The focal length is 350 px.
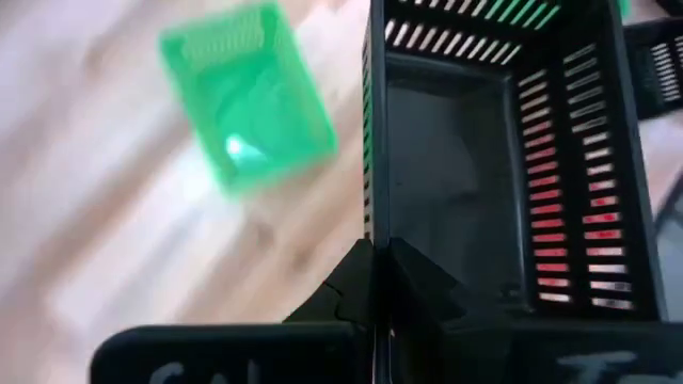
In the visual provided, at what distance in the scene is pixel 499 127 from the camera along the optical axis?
0.634 ft

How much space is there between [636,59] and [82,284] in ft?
2.269

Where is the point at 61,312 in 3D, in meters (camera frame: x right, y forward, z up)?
(-0.270, 0.326, -0.111)

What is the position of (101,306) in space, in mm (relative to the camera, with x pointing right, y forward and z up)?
(-235, 331, -107)

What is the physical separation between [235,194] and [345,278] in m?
0.304

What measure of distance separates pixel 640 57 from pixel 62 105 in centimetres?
67.7

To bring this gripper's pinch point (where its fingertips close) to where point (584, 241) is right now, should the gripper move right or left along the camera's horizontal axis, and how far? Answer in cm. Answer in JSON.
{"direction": "right", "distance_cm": 9.6}

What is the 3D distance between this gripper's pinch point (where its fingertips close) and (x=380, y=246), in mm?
10

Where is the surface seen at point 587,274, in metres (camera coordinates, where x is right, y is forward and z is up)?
(0.106, 0.150, -0.034)

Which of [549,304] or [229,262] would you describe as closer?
[549,304]

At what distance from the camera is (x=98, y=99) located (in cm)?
34.1

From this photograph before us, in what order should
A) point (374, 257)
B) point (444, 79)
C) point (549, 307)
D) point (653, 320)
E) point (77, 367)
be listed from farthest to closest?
point (77, 367)
point (444, 79)
point (549, 307)
point (653, 320)
point (374, 257)

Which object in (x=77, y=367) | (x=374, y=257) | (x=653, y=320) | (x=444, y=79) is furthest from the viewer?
(x=77, y=367)

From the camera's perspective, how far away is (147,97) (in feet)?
1.145

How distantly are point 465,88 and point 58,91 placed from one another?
385 millimetres

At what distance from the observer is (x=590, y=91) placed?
155 millimetres

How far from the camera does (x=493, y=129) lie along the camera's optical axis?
0.631ft

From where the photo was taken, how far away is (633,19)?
464 millimetres

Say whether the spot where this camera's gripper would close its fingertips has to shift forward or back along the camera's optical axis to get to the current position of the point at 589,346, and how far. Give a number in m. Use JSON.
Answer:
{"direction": "back", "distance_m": 0.074}

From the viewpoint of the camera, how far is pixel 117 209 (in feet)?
1.109

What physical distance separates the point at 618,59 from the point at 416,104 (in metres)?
0.088

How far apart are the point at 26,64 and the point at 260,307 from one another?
1.096 feet

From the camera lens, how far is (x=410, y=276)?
0.077 m

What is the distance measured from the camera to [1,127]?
0.331m

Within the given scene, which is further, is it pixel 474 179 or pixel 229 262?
pixel 229 262

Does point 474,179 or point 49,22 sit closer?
point 474,179

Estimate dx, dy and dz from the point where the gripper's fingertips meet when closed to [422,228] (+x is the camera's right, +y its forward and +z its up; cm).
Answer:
(2.8, 6.2, 0.3)
